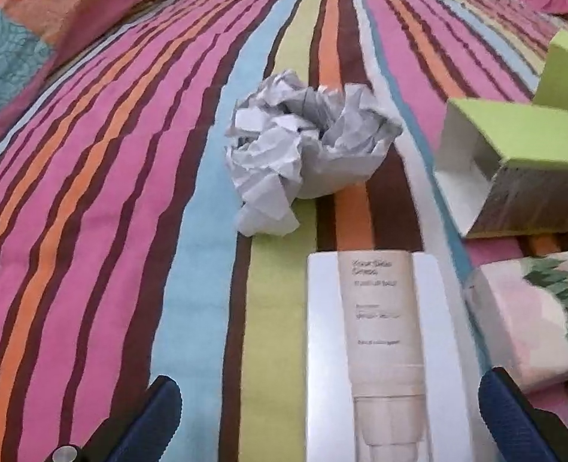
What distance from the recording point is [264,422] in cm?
11.5

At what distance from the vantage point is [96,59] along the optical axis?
416 millimetres

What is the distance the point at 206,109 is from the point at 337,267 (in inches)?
7.50

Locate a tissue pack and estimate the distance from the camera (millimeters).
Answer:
(550, 322), 104 millimeters

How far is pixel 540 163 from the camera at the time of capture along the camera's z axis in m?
0.12

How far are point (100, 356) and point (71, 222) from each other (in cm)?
9.8

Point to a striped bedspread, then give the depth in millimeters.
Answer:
(89, 202), 207 millimeters

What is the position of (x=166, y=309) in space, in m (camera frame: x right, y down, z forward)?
(-0.051, 0.032, 0.151)

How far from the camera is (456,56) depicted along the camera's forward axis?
1.037ft

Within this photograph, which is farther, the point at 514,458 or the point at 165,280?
the point at 165,280

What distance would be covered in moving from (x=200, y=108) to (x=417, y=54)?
0.693ft

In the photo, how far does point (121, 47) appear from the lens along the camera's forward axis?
43.1 cm

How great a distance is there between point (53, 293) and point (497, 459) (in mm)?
213

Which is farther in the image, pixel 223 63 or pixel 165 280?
pixel 223 63

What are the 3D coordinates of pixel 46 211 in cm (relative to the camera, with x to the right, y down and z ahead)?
(-15.9, -1.8, 21.0)

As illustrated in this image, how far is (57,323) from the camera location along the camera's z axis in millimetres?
151

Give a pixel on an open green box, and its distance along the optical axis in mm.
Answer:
[515, 171], 128 mm

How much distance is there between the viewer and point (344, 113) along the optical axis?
141mm

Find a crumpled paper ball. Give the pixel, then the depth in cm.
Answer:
(304, 142), 14.1 cm

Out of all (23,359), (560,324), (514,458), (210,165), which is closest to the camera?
(514,458)

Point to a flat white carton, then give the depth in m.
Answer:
(385, 380), 0.092 m

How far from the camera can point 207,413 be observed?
119mm
